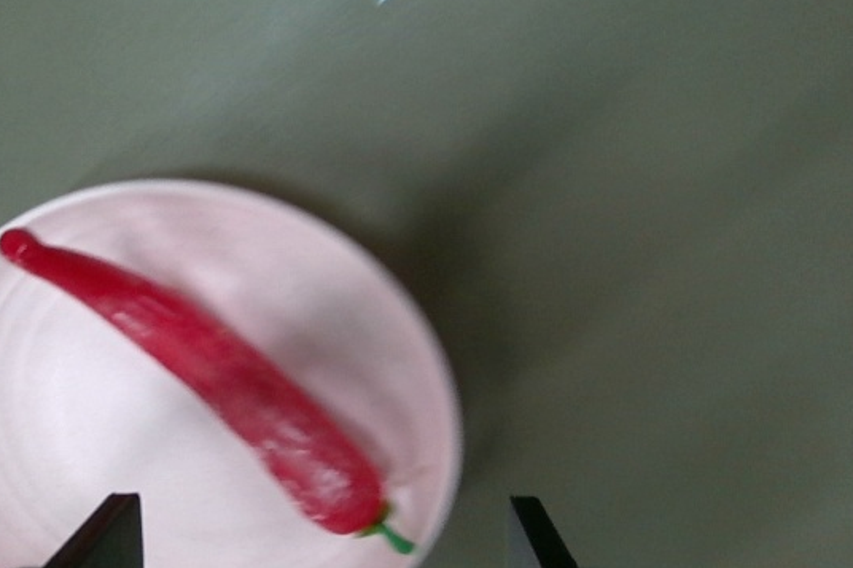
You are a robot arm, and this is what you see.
to line up with the gripper, the pink plate at (40, 416) should go in the frame to the right.
The side of the image the pink plate at (40, 416) must move toward to reach the red chili is the right.
